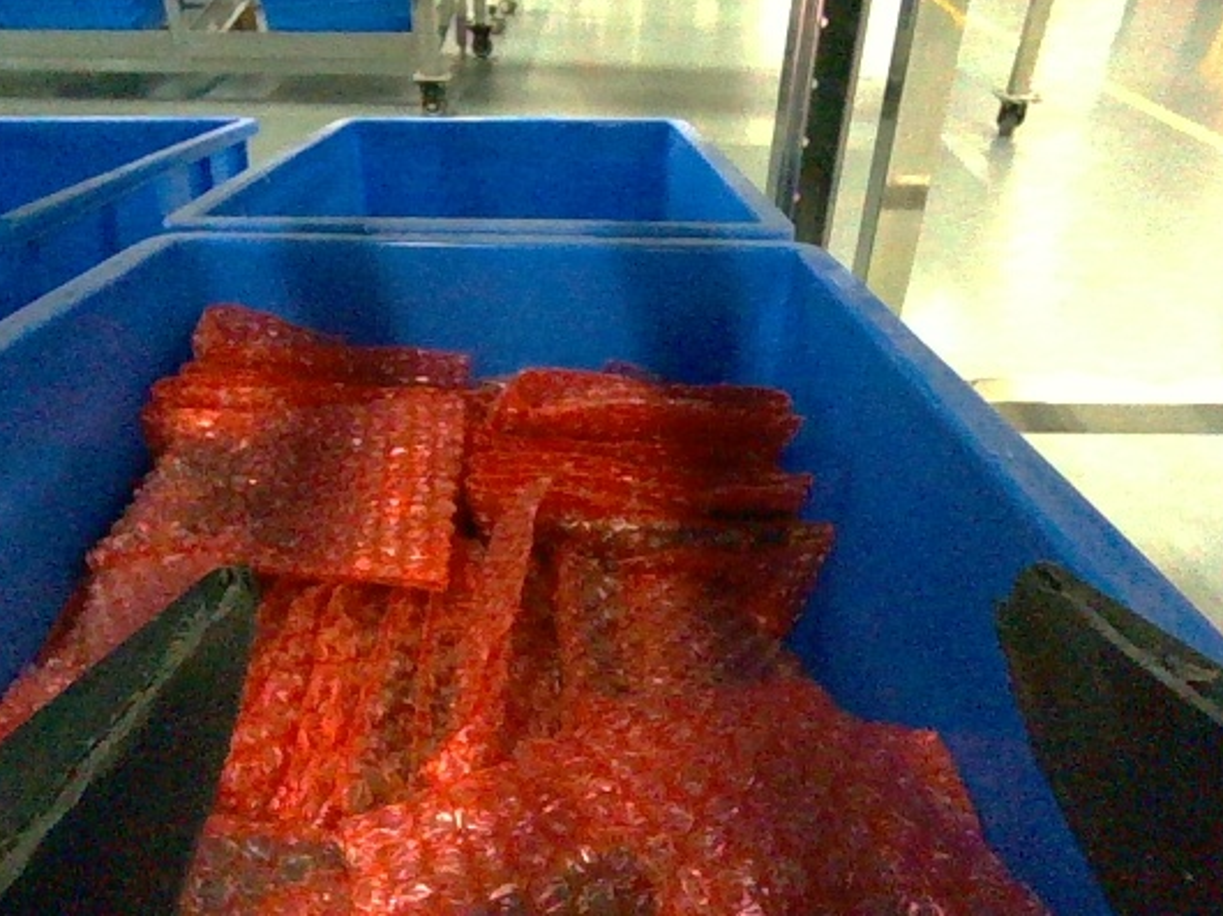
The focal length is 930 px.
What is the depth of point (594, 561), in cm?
37.4
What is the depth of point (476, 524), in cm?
36.9
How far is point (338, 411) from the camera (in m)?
0.417
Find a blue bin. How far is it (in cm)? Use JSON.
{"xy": [372, 176], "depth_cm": 92.3}
